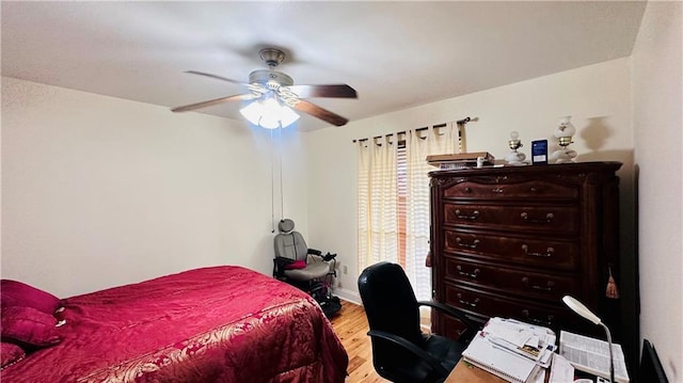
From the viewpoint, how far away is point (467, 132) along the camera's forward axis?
2.74 meters

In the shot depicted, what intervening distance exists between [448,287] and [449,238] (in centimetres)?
39

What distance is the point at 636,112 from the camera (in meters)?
1.80

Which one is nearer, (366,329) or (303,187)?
(366,329)

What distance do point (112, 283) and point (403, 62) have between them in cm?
324

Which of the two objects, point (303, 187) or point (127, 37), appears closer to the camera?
point (127, 37)

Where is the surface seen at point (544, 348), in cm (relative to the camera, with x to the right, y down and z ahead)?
(90, 69, 124)

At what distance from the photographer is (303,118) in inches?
141

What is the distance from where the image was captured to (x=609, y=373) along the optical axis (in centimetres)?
106

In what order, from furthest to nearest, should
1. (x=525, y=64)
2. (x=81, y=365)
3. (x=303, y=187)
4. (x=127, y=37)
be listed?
1. (x=303, y=187)
2. (x=525, y=64)
3. (x=127, y=37)
4. (x=81, y=365)

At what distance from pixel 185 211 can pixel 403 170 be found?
2.52 m

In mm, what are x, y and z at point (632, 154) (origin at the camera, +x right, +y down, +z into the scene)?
(2043, -262, 1969)

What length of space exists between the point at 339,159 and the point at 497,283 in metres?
2.45

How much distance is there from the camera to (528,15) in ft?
4.85

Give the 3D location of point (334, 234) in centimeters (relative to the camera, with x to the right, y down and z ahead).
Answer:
(-10, 61, 399)

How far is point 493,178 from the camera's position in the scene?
2029 millimetres

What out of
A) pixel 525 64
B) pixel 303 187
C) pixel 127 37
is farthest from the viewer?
pixel 303 187

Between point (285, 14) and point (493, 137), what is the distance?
81.7 inches

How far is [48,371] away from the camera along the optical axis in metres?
1.26

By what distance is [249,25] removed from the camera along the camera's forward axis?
1534mm

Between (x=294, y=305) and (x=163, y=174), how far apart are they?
7.03 ft

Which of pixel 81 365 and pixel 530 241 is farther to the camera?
pixel 530 241

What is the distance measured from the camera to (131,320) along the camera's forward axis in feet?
5.61
